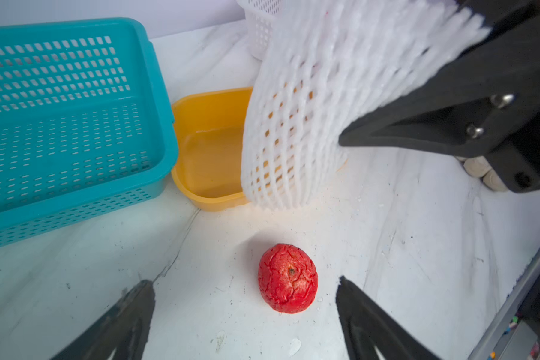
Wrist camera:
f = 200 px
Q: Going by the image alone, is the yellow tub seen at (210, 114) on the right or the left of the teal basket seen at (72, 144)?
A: Right
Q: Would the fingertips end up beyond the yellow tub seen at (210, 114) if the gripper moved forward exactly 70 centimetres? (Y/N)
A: Y
